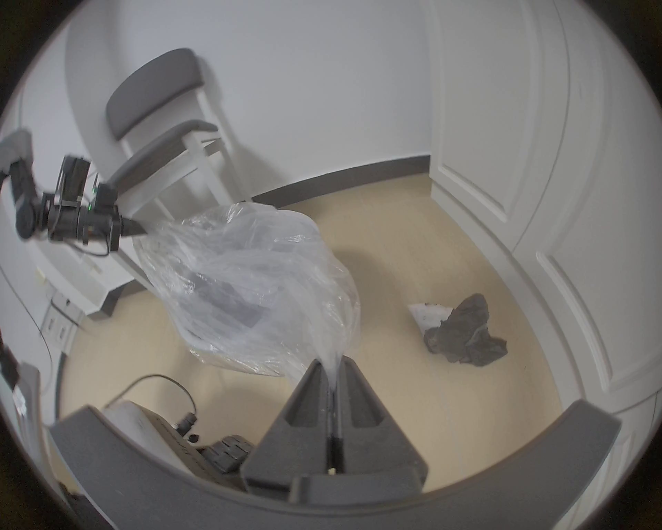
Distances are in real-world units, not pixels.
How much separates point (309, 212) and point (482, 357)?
70.4 cm

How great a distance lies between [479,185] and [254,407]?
0.724 m

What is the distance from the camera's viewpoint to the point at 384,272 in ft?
1.462

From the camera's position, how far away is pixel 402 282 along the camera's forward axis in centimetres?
41.7

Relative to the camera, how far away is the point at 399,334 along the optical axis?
342 mm

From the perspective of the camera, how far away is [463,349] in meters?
0.185

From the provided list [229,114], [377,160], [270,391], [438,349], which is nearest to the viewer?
[438,349]

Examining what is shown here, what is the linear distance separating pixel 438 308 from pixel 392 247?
24.1 cm

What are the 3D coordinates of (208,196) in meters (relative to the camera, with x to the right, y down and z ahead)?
(-0.559, -0.316, 0.679)

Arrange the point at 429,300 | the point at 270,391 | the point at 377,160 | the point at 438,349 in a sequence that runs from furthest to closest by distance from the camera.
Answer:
the point at 377,160, the point at 429,300, the point at 270,391, the point at 438,349

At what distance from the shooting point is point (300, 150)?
24.83 inches

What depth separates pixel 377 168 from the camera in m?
0.716

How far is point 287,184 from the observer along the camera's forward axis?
727mm

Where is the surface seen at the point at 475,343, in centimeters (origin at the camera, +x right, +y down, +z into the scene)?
(18.4, 9.7, 17.5)

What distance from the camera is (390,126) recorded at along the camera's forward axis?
0.580m

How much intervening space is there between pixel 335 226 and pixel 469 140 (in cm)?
47.5

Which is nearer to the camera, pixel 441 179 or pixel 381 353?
pixel 381 353

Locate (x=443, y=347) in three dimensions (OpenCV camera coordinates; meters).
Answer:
(0.165, 0.119, 0.220)

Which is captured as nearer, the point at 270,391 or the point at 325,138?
the point at 270,391

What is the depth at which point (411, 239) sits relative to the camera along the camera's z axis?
497 mm

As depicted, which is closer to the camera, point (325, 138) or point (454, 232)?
point (454, 232)

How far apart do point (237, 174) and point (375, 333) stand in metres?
0.739

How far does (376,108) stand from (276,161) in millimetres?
448
